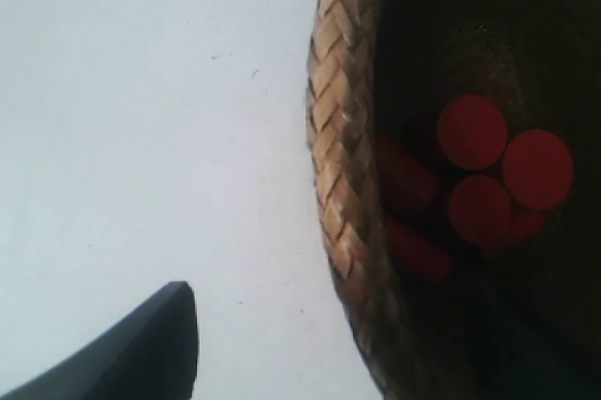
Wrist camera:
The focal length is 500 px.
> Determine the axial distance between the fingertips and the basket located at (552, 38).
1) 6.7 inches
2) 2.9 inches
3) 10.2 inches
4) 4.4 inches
3
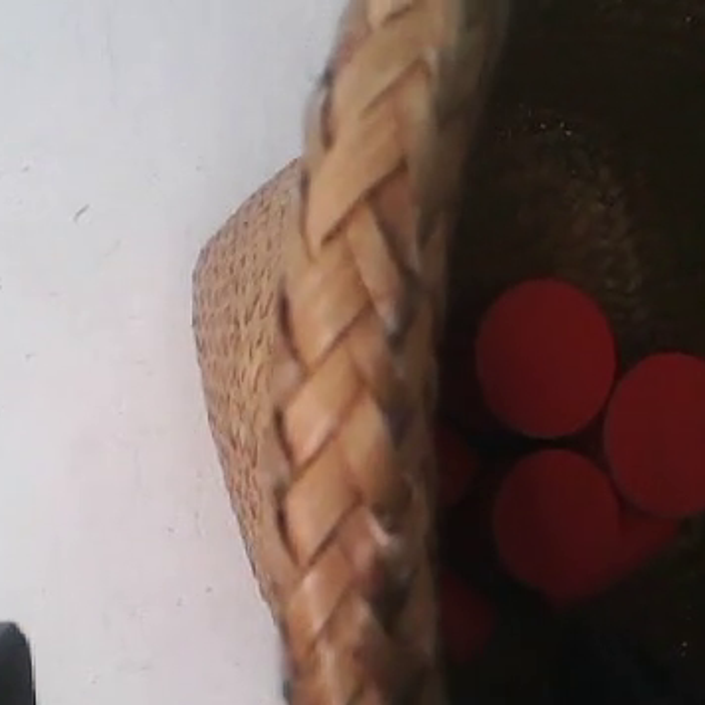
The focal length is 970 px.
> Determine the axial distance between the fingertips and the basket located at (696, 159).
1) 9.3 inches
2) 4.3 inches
1
